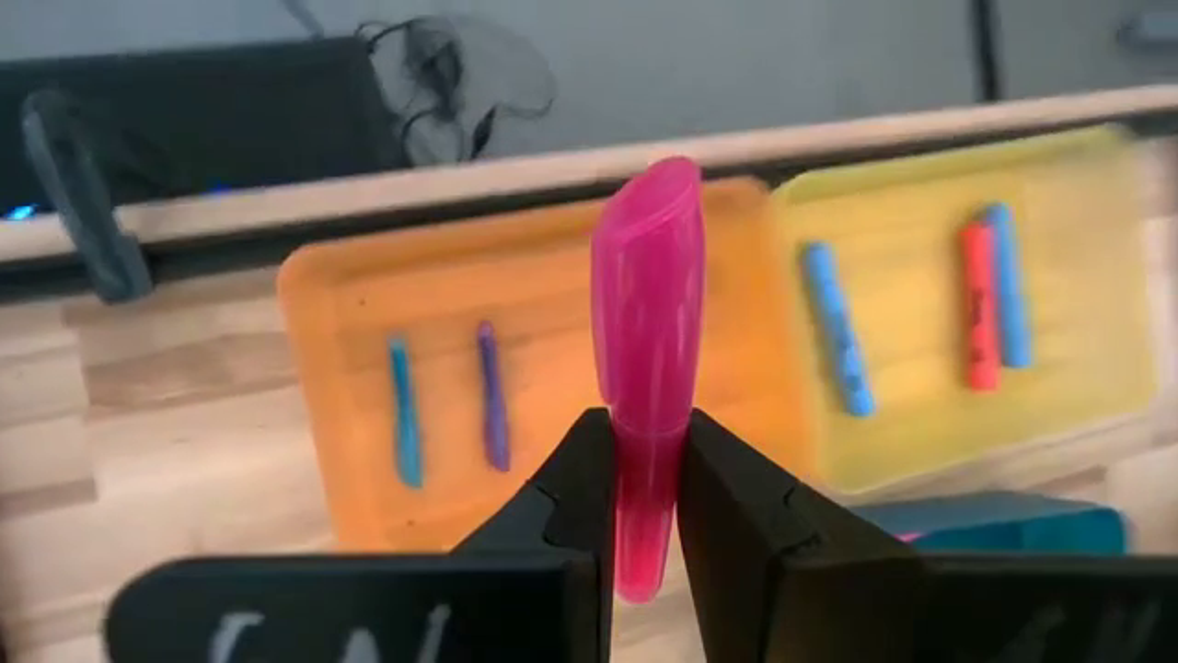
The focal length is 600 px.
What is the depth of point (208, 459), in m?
0.322
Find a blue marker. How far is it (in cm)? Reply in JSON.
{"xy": [404, 409], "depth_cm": 33.9}
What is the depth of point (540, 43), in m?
1.169
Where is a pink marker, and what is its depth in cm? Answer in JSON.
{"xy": [643, 332], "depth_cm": 8.3}
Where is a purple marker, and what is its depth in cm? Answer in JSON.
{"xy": [492, 391], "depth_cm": 35.1}
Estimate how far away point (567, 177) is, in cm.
35.3
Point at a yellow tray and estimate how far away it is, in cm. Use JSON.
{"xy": [1088, 240], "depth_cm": 43.8}
